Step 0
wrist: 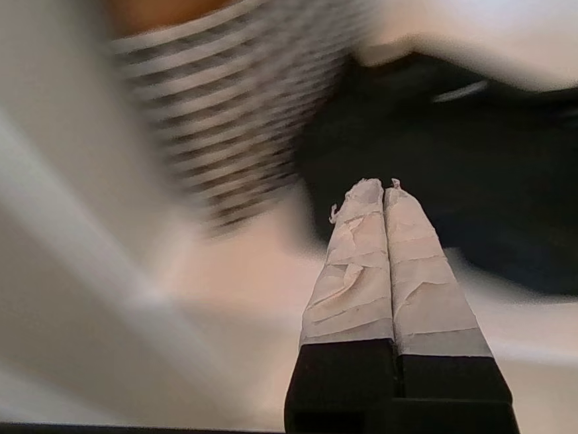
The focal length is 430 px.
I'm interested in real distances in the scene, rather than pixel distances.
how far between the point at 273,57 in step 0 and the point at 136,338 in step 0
Somewhere around 0.268 metres.
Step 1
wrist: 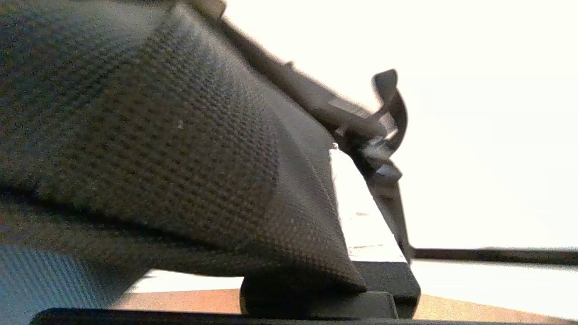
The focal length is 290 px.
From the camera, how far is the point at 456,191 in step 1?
Close to 0.507 metres.
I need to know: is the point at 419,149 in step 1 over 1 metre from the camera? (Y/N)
N
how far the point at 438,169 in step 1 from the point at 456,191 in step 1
Best guess: 0.051 metres.
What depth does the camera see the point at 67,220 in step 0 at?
About 0.315 metres.
